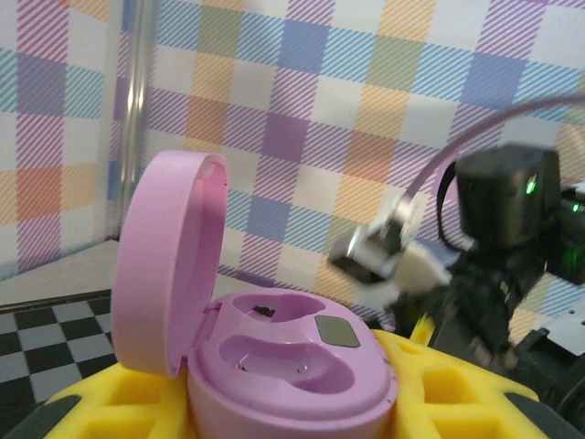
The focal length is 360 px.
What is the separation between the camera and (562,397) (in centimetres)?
35.9

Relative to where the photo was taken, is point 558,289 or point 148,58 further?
point 148,58

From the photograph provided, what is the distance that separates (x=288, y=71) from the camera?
710 millimetres

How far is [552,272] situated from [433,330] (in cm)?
16.1

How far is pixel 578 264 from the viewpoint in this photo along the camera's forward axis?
0.272 m

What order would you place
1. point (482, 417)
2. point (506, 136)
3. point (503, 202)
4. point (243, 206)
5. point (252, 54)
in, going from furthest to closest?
1. point (243, 206)
2. point (252, 54)
3. point (506, 136)
4. point (503, 202)
5. point (482, 417)

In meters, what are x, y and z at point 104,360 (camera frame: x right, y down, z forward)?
(-0.198, 0.152, 0.386)

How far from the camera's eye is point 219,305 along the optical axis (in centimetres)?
8.4

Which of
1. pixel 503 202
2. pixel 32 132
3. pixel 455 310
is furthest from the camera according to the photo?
pixel 32 132

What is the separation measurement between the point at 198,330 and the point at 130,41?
82.0 cm

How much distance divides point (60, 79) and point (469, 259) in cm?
67.2

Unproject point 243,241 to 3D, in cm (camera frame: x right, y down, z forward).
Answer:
(-9.8, 4.7, 80.6)

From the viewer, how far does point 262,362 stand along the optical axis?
0.070 meters

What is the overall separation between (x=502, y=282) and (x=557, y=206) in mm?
77

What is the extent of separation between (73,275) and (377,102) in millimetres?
635

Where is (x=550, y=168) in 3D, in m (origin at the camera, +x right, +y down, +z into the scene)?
(0.191, -0.038, 0.257)

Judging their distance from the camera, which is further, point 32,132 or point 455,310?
point 32,132

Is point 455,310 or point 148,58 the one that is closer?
point 455,310

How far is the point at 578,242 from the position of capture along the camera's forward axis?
27.1 centimetres

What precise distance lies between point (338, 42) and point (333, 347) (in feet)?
2.342

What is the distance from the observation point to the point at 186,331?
0.069 m

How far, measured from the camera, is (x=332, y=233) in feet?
2.485

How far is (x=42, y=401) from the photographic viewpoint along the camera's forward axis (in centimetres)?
32.2
